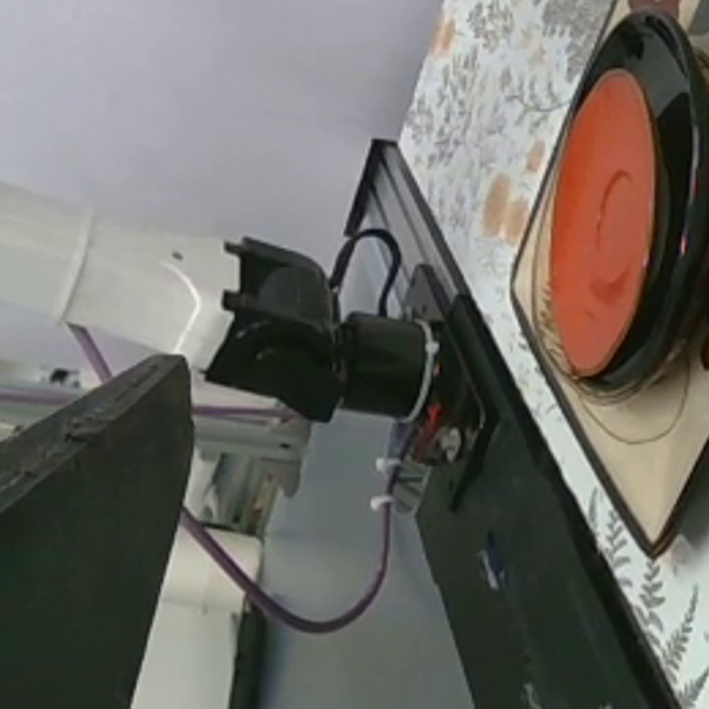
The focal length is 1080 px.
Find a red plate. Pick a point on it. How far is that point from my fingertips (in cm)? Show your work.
Where the fingertips would meet: pixel (465, 373), depth ≈ 14.9 cm
Red plate: pixel (604, 197), depth ≈ 45.4 cm
Ahead = object depth − fingertip depth = 45.4 − 14.9 = 30.5 cm
Right of the fingertips ≈ 5.6 cm
Down from the fingertips ≈ -3.5 cm
Distance = √(ahead² + right² + down²) = √(30.5² + 5.6² + (-3.5)²) = 31.2 cm
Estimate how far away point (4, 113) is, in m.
0.863
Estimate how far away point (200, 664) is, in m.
1.094
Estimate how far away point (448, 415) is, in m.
0.643
